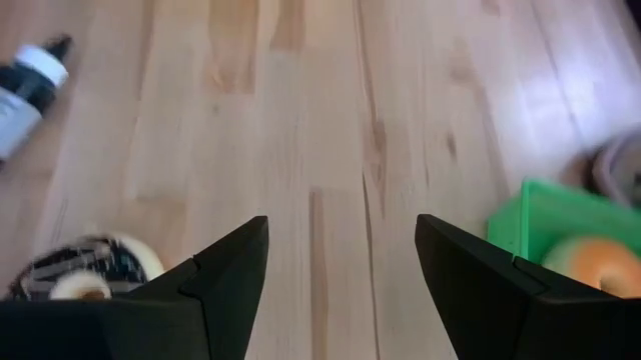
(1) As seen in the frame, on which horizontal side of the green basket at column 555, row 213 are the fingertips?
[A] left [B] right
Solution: A
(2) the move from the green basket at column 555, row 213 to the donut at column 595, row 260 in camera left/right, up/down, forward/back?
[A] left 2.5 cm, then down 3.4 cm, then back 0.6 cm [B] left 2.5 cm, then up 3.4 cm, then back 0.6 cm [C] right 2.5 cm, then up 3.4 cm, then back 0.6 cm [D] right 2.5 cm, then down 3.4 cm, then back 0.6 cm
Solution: D
